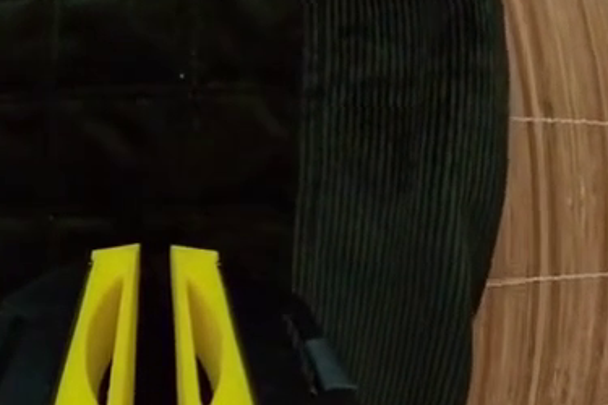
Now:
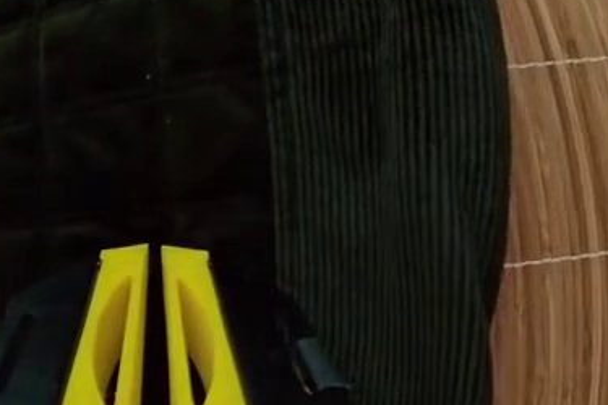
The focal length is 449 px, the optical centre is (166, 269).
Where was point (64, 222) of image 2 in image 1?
[67, 216]
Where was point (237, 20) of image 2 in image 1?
[279, 36]
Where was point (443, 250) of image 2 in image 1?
[444, 273]
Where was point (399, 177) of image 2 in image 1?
[414, 208]
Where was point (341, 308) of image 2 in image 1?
[346, 315]
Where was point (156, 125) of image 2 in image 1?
[185, 127]
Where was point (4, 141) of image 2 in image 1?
[0, 120]
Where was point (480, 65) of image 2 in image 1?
[492, 122]
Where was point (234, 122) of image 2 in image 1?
[266, 135]
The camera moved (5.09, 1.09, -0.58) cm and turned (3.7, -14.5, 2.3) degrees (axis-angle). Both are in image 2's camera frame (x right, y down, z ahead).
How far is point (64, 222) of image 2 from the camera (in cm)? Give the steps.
Match in image 1: (67, 216)
Lens distortion: small
Without the rotation = (67, 216) rotated by (-3.7, 14.5, -2.3) degrees = (181, 248)
Disparity in x = 181 − 64 = 117 px
Pixels from centre = 181 − 166 = 15 px
Depth = (focal length × move right − pixels from centre × move ahead) / disparity = (449 × 5.09 − 15 × (-0.58)) / 117 = (2285.41 − (-8.7)) / 117 = 2294.11 / 117 = 19.6 cm
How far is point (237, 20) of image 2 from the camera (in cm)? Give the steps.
Match in image 1: (279, 36)
Lens distortion: too large to triangulate
Estimated depth ≈ 14.9 cm
